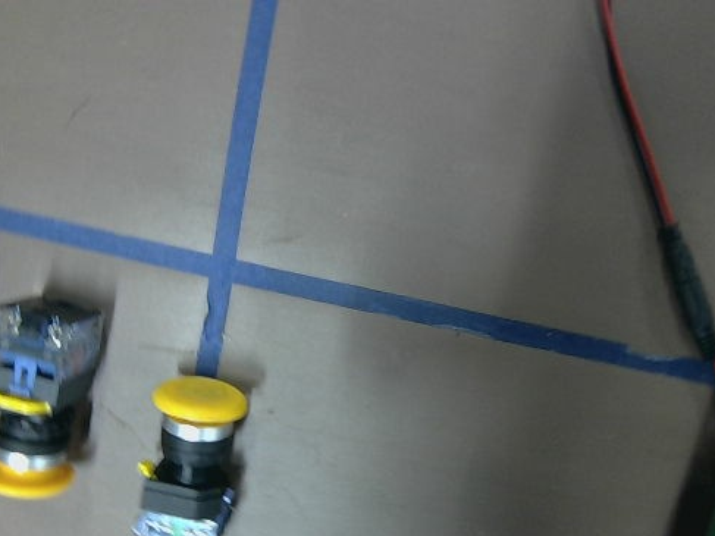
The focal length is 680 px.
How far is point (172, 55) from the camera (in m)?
0.275
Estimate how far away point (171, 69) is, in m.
0.276
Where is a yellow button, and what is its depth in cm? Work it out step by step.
Position in the image: (194, 400)
Opposite edges: (153, 400), (245, 400)
Span in pixels = 245 − 153 = 92 px
True span ≈ 3.7 cm
Depth = focal length × true span ÷ span in pixels = 680 × 3.7 ÷ 92 = 27.3 cm
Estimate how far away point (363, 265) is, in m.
0.289
